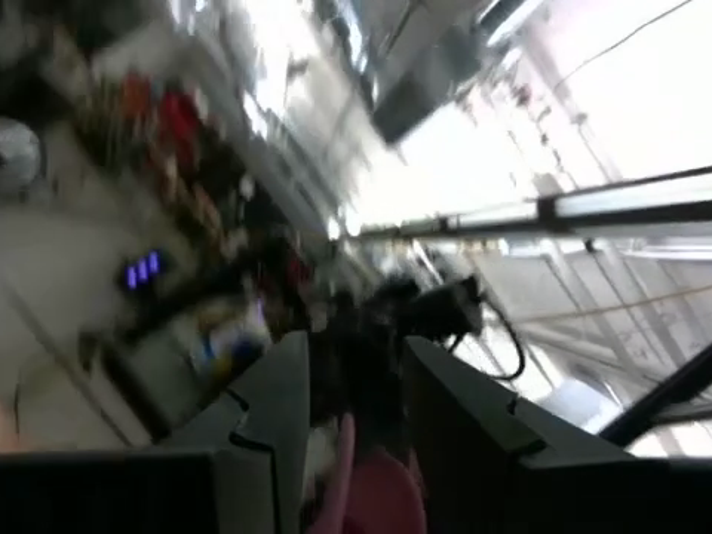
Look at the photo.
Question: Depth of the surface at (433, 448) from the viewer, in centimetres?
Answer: 8.7 centimetres

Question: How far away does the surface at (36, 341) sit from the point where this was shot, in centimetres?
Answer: 243.2 centimetres

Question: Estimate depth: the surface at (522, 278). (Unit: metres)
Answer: 4.256 metres

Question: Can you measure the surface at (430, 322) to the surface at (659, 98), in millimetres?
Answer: 2356 millimetres

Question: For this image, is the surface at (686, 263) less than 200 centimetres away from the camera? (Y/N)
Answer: N

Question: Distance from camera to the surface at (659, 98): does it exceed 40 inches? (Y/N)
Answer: Y

